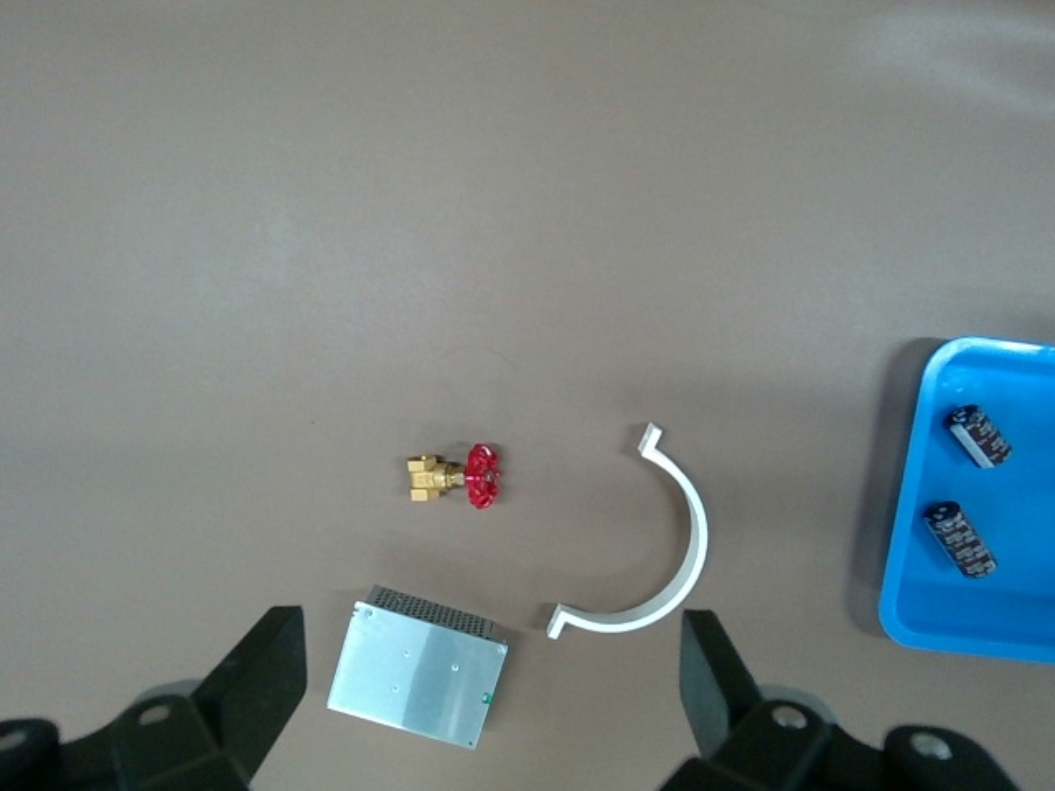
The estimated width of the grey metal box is 128 millimetres.
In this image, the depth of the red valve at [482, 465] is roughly 503 millimetres.
